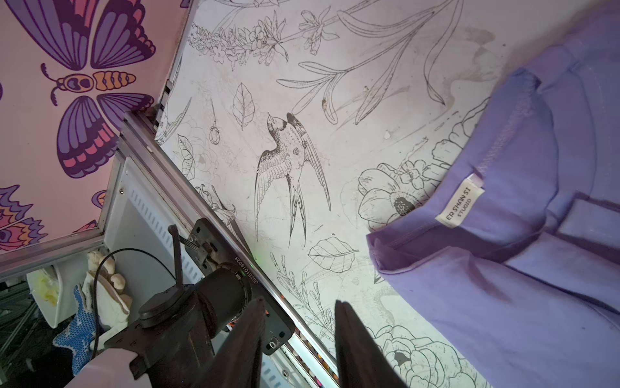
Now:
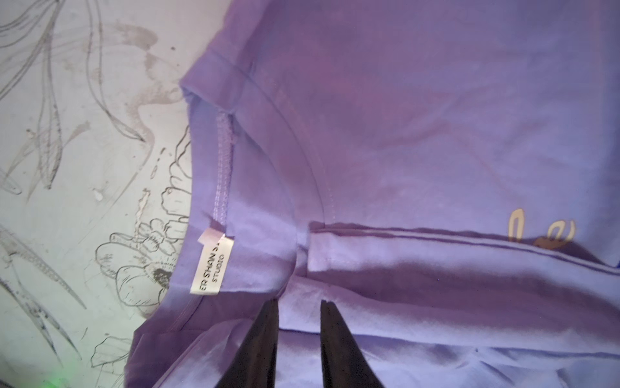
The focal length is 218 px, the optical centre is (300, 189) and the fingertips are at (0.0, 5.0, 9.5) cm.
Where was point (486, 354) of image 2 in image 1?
out of view
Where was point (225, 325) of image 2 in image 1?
[464, 248]
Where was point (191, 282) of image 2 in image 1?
[441, 210]
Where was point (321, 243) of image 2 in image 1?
[585, 211]
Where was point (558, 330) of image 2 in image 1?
out of view
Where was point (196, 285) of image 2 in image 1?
[444, 214]
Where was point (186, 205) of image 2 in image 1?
[452, 155]
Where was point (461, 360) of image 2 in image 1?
out of view
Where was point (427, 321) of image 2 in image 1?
out of view
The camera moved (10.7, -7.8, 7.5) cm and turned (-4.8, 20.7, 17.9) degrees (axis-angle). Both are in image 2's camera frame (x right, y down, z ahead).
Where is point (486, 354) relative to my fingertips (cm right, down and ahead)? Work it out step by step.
In image 1: out of view, so can't triangulate
Estimated depth ≈ 13.3 cm
Right of the camera ≈ 11.4 cm
Down from the camera ≈ 9.4 cm
From the fingertips = (right, down, depth) - fingertips = (11.4, 9.4, 13.3) - (0.0, 5.0, 9.5) = (11.4, 4.4, 3.8) cm
Between the fingers? no
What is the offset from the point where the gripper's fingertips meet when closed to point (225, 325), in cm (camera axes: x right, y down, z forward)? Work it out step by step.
In image 1: (464, 248)
Lens distortion: small
With the camera's turn undone = (464, 248) rotated by (4.8, -20.7, -17.9) degrees = (369, 188)
Parallax in x = 369 - 225 = 144 px
Pixels from centre = 369 - 300 = 69 px
Depth = (focal length * move right - pixels from centre * move ahead) / parallax = (218 * 10.7 - 69 * 7.5) / 144 = (2332.6 - 517.5) / 144 = 1815.1 / 144 = 12.6 cm
Right of the camera ≈ -4.3 cm
Down from the camera ≈ 7.4 cm
From the fingertips = (right, down, depth) - fingertips = (-4.3, 7.4, 12.6) - (0.0, 5.0, 9.5) = (-4.3, 2.4, 3.1) cm
Between the fingers? no
